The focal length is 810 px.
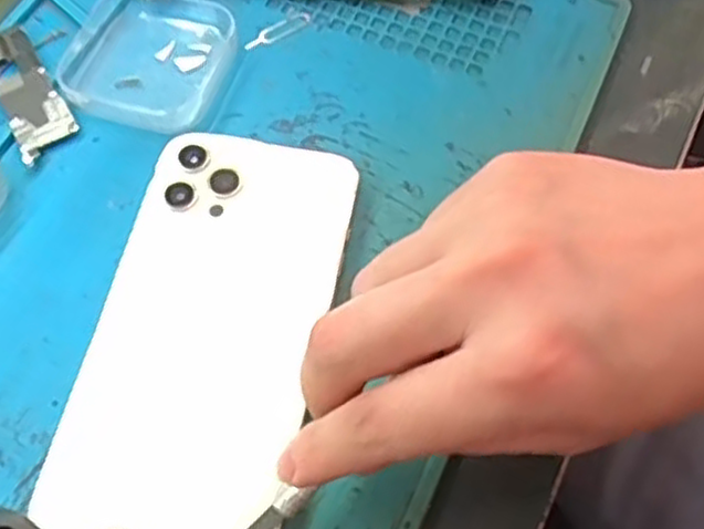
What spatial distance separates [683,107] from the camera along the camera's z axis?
33.0cm

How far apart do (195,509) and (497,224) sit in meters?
0.13

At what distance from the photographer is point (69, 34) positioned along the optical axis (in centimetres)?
35.3

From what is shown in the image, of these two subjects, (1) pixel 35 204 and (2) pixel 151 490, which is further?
(1) pixel 35 204

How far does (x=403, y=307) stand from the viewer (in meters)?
0.20

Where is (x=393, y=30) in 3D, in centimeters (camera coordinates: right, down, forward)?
(1.8, -10.3, 35.5)

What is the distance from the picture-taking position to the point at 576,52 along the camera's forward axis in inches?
13.58

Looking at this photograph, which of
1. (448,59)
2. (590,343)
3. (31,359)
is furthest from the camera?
(448,59)

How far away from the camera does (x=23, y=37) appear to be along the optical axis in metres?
0.35

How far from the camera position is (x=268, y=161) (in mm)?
311

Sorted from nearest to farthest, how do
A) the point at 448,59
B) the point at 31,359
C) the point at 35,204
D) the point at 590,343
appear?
the point at 590,343, the point at 31,359, the point at 35,204, the point at 448,59

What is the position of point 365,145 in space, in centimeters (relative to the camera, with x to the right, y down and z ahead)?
(0.5, -4.8, 32.5)

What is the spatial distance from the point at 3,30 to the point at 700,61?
0.30 meters

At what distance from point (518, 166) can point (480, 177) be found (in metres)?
0.01

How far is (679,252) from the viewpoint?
0.20m

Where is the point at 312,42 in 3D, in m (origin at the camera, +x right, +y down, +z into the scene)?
(-0.017, -0.096, 0.352)

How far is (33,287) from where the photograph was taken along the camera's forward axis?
11.65 inches

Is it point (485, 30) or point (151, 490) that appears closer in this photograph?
point (151, 490)

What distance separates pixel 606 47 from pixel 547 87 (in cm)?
3.4

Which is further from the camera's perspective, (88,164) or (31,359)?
(88,164)

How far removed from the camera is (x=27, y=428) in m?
0.27

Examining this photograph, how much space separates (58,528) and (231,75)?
0.626 feet

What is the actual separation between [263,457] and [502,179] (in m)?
0.12
